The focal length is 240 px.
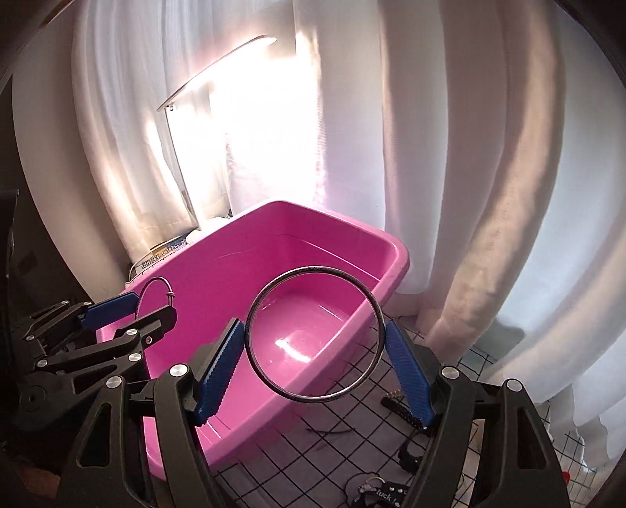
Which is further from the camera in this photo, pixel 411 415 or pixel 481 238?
pixel 411 415

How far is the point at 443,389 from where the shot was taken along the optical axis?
2.55 inches

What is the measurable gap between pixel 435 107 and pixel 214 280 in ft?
1.242

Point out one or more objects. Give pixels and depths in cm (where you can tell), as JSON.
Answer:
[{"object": "larger plain silver bangle", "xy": [313, 270]}, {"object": "keyring", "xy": [376, 489]}, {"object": "checked cloth", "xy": [313, 449], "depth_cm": 25.8}]

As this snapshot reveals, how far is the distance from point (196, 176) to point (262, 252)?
38.5cm

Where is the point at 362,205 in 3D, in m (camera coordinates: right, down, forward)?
(0.069, -0.085, 0.332)

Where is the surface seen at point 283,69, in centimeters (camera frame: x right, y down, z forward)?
(-5.0, -32.5, 30.1)

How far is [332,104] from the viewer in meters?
0.243

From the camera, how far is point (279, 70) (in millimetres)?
305

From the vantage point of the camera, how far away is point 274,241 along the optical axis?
16.26 inches

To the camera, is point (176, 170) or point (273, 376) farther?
point (176, 170)

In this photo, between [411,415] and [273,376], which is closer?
[411,415]

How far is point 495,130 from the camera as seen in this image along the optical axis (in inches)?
6.02

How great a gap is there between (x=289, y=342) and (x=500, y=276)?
0.324 m

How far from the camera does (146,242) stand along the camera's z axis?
0.583 meters

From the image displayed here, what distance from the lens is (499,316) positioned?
287mm

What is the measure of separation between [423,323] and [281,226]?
294mm

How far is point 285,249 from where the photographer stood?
0.430m
